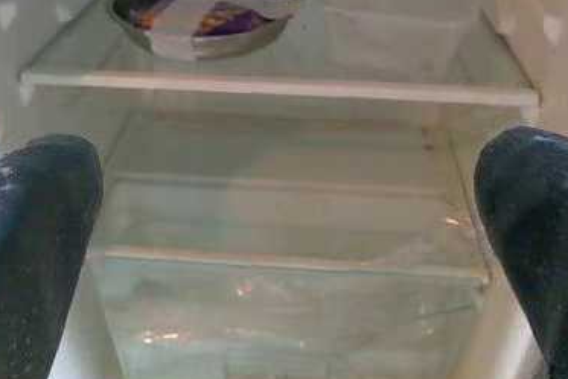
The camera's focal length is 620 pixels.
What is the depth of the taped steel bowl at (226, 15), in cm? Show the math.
Physical span ≈ 14.3 cm
Endpoints: (111, 15), (293, 15)
Apparent span = 293 − 111 = 182 px
Distance = focal length × physical span / apparent span = 620 × 14.3 / 182 = 48.7 cm
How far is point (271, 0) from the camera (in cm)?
51.0
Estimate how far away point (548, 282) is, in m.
0.082
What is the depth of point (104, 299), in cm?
60.2
